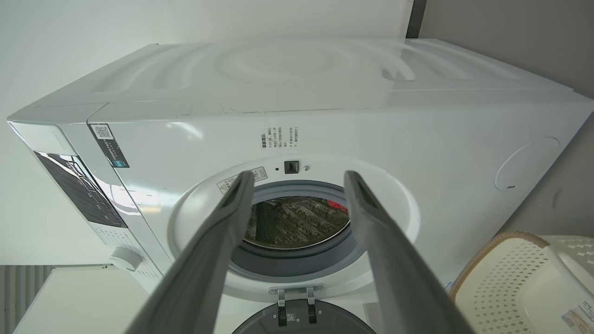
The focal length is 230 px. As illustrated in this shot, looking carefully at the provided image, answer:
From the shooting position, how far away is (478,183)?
15.15 inches

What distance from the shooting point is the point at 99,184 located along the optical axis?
326 millimetres

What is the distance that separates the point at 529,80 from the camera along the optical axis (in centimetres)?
38.3

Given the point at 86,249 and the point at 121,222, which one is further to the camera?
the point at 86,249

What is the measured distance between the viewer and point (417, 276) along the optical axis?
6.2cm

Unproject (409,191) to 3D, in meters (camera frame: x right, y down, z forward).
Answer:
(0.187, 0.045, 0.378)

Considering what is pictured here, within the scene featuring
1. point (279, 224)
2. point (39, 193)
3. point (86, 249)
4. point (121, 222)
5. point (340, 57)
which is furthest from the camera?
point (86, 249)

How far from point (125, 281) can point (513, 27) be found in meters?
1.986

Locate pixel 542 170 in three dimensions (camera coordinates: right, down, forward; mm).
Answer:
(432, 10, 385)

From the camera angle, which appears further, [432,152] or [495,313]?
[495,313]

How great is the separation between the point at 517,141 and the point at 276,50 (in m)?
0.513

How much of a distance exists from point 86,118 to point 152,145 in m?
0.081

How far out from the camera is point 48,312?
1.185 meters

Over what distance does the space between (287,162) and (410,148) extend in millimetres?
177

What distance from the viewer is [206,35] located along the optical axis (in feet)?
2.410

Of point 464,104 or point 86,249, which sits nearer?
point 464,104

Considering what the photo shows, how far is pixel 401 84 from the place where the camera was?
353 millimetres

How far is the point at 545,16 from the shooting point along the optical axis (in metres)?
0.392

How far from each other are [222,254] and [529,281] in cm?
64.2

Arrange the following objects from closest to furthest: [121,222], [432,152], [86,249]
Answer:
1. [432,152]
2. [121,222]
3. [86,249]

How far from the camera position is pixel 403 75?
1.297 feet

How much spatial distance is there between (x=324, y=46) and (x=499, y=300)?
28.32 inches

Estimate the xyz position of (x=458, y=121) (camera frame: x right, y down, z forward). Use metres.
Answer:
(0.220, -0.057, 0.307)
